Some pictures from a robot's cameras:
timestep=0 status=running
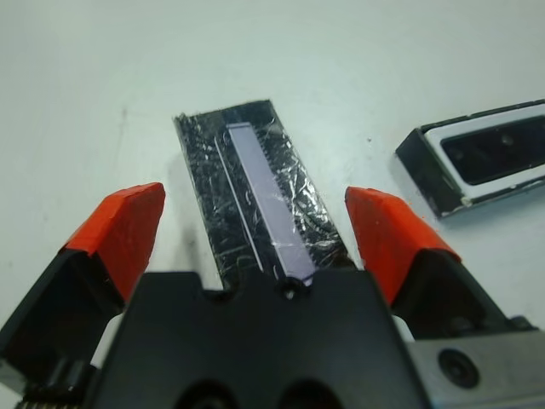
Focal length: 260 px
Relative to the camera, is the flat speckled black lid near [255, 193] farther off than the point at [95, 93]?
no
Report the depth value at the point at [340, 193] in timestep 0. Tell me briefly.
Around 15.3 cm.
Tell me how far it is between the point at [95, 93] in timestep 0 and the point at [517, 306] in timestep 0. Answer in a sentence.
I'd say 28.6 cm.
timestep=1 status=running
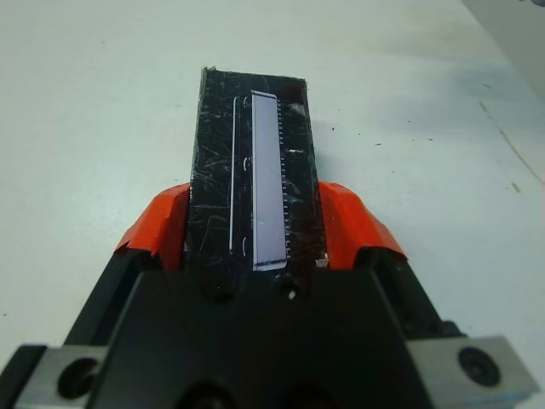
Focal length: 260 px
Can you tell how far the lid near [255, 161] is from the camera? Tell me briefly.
11.8 cm, roughly.
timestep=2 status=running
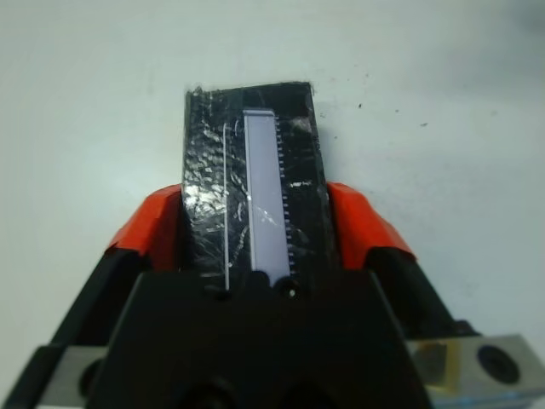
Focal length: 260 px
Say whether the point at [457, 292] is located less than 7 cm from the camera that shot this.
no
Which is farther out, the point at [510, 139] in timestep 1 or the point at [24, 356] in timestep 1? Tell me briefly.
Looks like the point at [510, 139] in timestep 1.
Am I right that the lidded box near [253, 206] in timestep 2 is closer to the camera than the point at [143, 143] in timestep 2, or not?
yes
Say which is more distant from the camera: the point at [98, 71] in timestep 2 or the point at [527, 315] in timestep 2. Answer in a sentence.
The point at [98, 71] in timestep 2 is the more distant one.
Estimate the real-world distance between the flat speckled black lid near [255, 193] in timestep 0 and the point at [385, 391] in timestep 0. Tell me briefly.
Looks like 9.5 cm.
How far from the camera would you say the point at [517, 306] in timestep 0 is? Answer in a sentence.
It's about 13.7 cm away.
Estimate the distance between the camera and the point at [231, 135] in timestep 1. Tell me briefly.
Depth: 12.3 cm.
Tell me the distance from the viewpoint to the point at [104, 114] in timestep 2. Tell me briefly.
Roughly 15.4 cm from the viewpoint.
